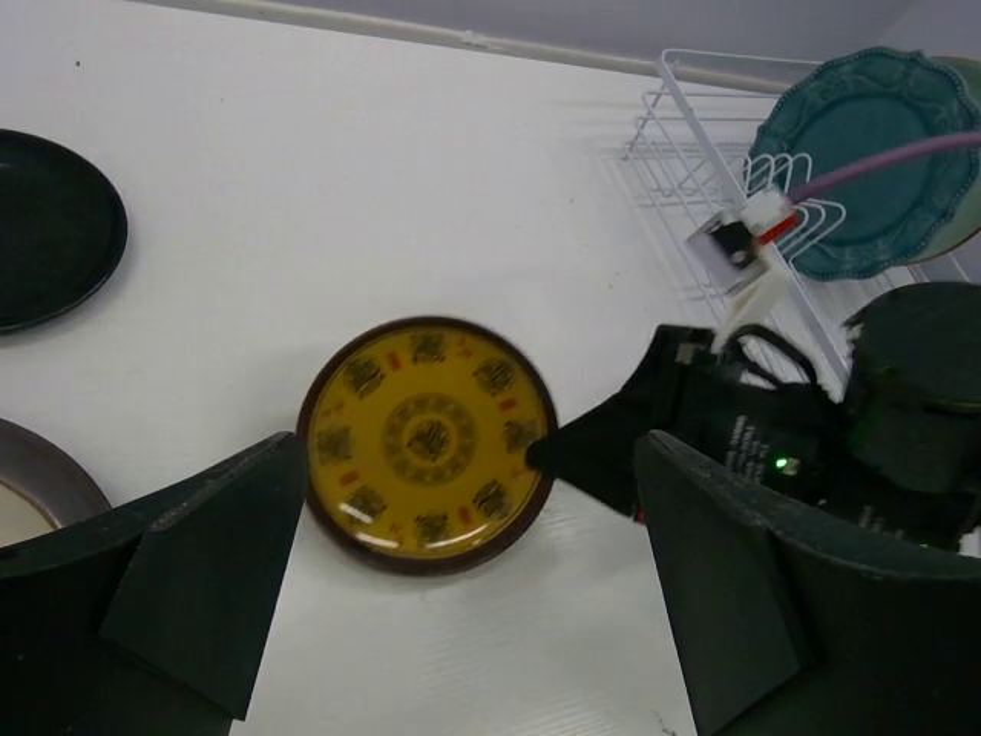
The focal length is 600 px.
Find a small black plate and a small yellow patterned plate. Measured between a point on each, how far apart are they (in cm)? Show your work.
Small black plate: at (63, 215), depth ≈ 37.4 cm
Small yellow patterned plate: at (420, 417), depth ≈ 35.7 cm
Gap across the image ≈ 26.0 cm
Depth gap = 37.4 - 35.7 = 1.7 cm
Total distance = sqrt(gap across the image^2 + depth gap^2) = sqrt(26.0^2 + 1.7^2) = 26.1 cm
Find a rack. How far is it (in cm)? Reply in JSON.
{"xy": [685, 152], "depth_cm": 65.6}
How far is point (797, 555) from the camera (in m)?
0.073
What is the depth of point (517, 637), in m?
0.372
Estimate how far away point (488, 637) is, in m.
0.366
